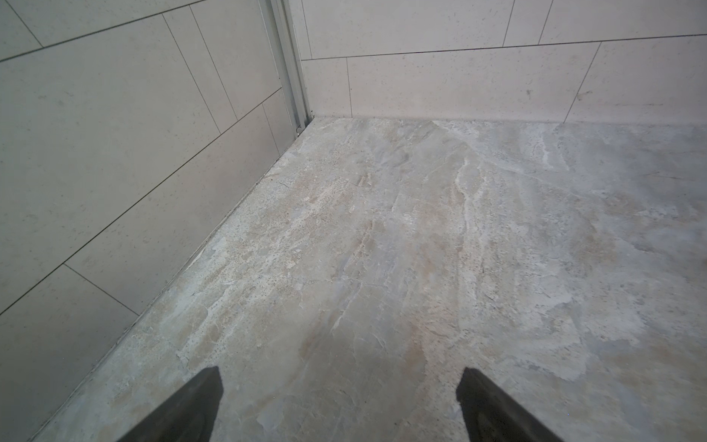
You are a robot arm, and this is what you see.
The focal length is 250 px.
range to the spot at pixel (104, 329) (cm) = 26.7
range to the spot at pixel (267, 332) (cm) = 20.7
range to the spot at pixel (689, 160) (cm) = 24.1
range to the spot at pixel (459, 392) (cm) = 9.7
range to the spot at pixel (691, 31) (cm) = 24.9
range to the spot at pixel (283, 65) (cm) = 42.8
camera-to-spot at pixel (260, 67) distance (cm) = 39.6
